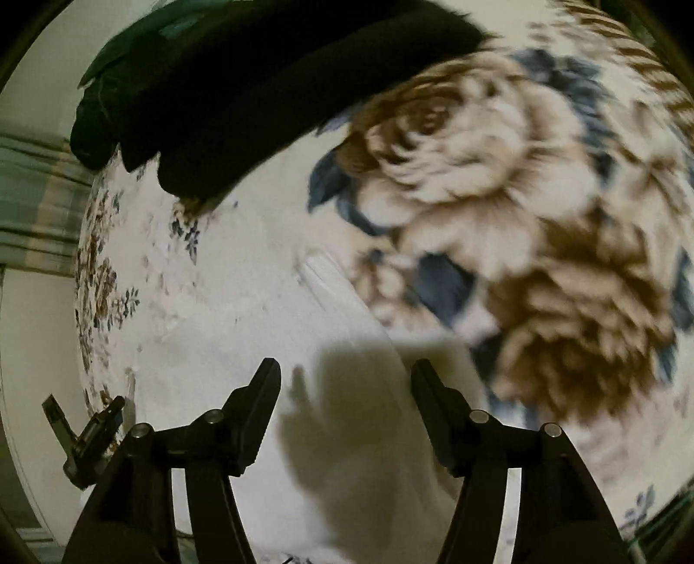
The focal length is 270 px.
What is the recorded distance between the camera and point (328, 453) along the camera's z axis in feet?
0.67

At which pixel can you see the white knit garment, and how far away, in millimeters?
(243,347), 253 millimeters

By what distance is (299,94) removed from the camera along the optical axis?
18.6 cm

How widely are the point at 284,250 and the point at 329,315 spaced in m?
0.08

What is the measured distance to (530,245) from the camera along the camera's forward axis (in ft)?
0.51

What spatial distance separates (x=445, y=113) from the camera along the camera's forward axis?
179 millimetres

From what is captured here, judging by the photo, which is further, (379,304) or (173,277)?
(173,277)

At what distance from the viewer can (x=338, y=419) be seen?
20.6 cm

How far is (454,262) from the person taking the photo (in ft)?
0.59

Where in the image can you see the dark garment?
(269,78)

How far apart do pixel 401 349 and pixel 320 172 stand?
171 millimetres

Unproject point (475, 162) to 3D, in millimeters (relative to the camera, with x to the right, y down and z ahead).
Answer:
(99, -102, 172)

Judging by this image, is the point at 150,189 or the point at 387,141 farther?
the point at 150,189

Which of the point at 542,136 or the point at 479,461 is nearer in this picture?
the point at 479,461

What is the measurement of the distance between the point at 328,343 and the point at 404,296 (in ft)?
0.24

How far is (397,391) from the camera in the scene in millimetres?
189

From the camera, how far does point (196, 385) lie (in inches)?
11.11

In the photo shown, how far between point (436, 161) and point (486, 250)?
81 millimetres

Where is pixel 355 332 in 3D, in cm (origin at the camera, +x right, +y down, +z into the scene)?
(0.7, 3.0, 20.8)
